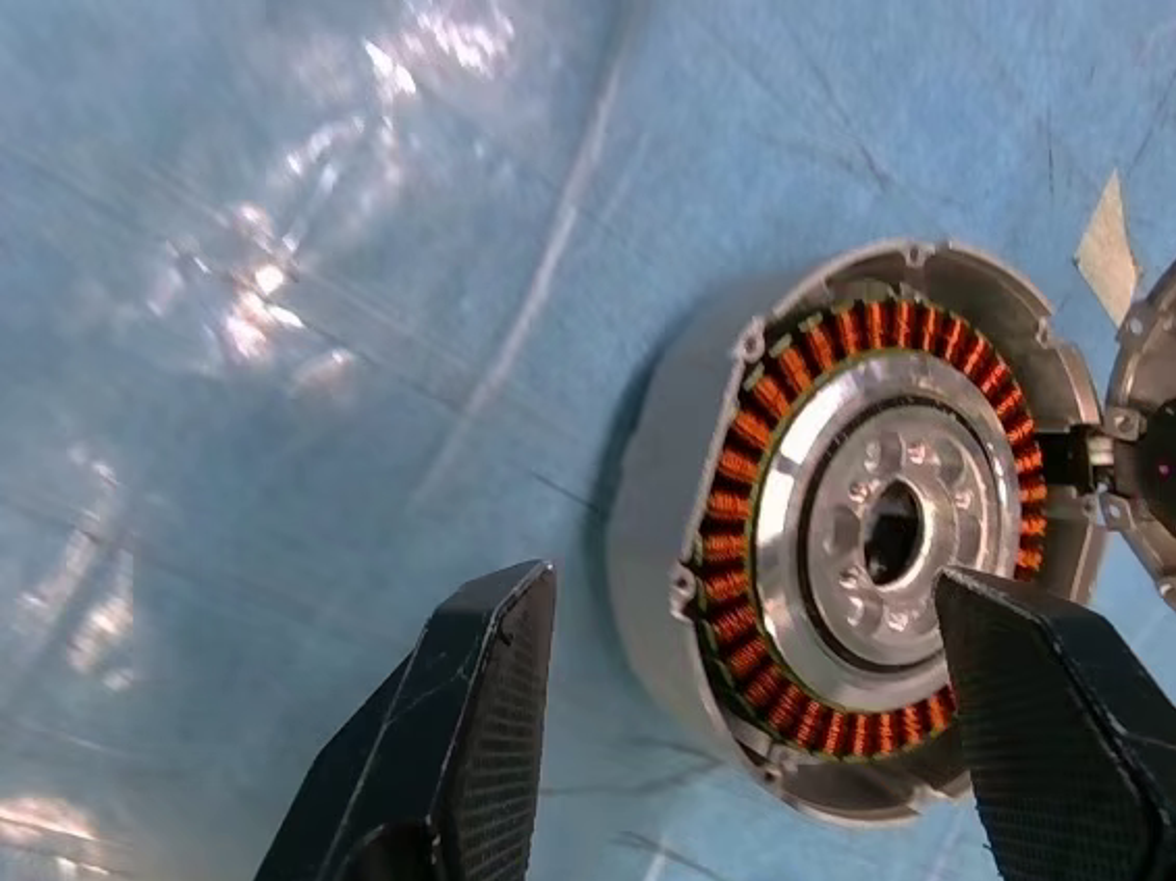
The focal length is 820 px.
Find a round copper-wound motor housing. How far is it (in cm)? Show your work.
Pixel: (834, 445)
Endpoints: (708, 745), (1004, 266)
Size in the image = √((1004 - 708)² + (745 - 266)²) = 563 px
Actual size ≈ 9.6 cm
Depth = focal length × actual size / size in the image = 820 × 9.6 / 563 = 14.0 cm
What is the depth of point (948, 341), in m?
0.14
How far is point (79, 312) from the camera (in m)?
0.11
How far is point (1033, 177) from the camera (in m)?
0.19
